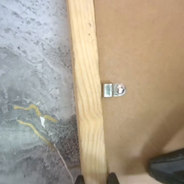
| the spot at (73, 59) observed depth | 3.3 inches. |
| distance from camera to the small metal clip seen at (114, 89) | 4.1 inches. |
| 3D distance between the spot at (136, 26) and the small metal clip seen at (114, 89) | 1.8 inches. |
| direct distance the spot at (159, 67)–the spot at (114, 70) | 1.4 inches. |
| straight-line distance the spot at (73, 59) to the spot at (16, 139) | 2.4 inches. |
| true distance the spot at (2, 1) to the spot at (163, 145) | 5.7 inches. |
